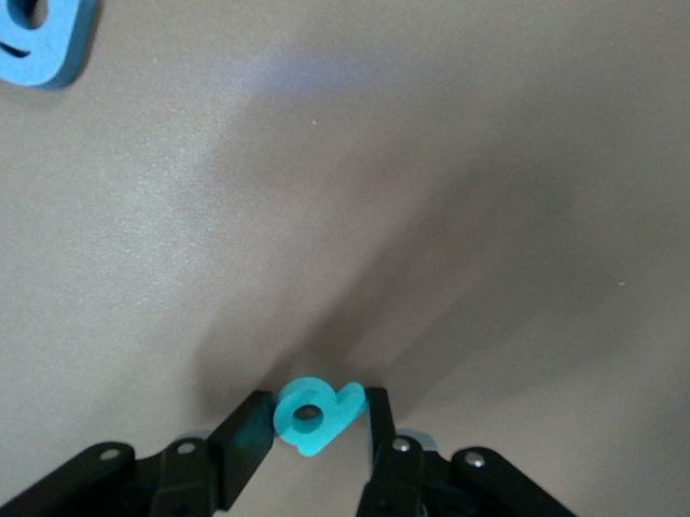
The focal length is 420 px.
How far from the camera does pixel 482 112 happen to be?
5.49 inches

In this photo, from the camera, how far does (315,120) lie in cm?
13.6

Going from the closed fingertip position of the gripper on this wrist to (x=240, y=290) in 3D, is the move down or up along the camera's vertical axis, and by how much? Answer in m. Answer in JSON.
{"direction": "up", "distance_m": 0.049}

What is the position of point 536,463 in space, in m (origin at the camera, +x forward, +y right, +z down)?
(0.170, 0.078, 0.084)

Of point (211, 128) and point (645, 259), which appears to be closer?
point (211, 128)

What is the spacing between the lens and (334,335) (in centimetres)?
15.1

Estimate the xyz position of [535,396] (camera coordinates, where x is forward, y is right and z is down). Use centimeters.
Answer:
(16.3, 7.4, 5.4)

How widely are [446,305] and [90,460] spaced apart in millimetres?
118

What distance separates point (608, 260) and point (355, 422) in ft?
0.370

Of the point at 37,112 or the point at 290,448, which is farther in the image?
the point at 290,448

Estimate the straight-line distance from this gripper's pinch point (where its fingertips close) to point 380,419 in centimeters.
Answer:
3.9

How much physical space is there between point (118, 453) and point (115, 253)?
0.209ft

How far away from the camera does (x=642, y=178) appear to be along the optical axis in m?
0.148

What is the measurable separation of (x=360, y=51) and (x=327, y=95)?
1.7cm

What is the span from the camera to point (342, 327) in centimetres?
15.1

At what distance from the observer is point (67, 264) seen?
13.9cm

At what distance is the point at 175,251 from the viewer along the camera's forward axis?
14.1 cm

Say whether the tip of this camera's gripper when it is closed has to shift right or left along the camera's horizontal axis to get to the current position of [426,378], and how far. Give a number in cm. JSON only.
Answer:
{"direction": "right", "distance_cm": 4.1}

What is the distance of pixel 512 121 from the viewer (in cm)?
14.1

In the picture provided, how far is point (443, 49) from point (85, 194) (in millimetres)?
126

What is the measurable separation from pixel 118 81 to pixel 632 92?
0.170 meters

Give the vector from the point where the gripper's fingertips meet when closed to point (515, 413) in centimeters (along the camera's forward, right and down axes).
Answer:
(0.1, 7.7, 0.1)

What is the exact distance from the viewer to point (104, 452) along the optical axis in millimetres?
110

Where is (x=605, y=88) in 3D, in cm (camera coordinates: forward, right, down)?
(14.1, 8.8, -5.9)

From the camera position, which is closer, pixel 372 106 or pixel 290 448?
pixel 372 106
